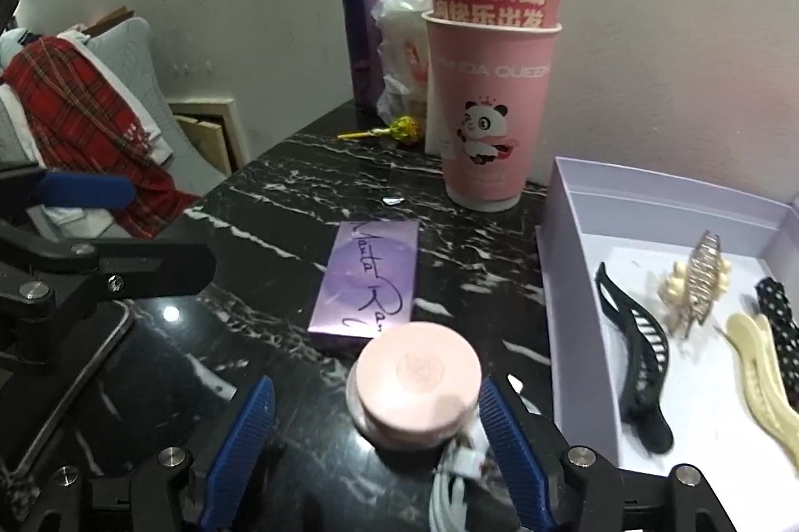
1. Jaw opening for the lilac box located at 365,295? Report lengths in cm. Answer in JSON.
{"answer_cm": 5.0}
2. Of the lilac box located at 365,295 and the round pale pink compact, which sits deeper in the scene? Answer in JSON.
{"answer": "lilac box"}
